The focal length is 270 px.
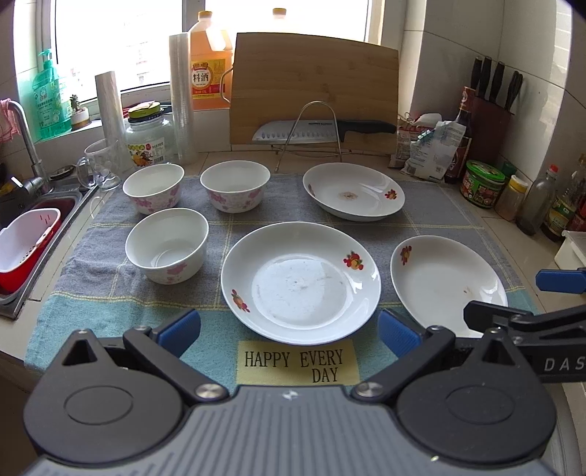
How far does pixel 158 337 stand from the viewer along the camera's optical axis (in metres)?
0.096

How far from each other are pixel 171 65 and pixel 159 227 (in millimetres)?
347

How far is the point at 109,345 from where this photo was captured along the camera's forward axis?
0.080 m

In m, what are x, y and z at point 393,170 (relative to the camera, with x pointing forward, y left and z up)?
(0.596, -0.245, 0.179)

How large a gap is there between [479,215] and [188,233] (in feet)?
1.856

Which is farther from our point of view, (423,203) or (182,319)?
(423,203)

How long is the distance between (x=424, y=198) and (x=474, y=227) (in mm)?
121

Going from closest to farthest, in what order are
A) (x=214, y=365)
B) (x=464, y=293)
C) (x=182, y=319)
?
1. (x=182, y=319)
2. (x=214, y=365)
3. (x=464, y=293)

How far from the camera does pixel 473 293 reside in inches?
12.53

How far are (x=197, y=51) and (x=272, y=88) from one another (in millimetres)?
202

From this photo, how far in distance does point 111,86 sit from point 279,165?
1.399ft

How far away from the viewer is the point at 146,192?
43.2 cm

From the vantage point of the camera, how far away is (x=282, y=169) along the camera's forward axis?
552mm

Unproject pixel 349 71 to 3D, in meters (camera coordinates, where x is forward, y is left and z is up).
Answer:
(0.476, -0.124, 0.364)

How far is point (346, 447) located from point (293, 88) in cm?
56.6

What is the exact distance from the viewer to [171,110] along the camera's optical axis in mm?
515

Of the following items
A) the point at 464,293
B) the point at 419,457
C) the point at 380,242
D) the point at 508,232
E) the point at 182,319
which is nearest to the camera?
the point at 419,457

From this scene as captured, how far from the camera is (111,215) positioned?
1.345 ft

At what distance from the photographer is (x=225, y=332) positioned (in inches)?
10.88

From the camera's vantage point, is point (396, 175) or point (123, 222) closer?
point (123, 222)

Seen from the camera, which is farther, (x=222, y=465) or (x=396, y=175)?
(x=396, y=175)

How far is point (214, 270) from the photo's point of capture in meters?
0.340

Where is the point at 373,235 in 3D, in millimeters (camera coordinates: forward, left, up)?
(407, -128, 15)
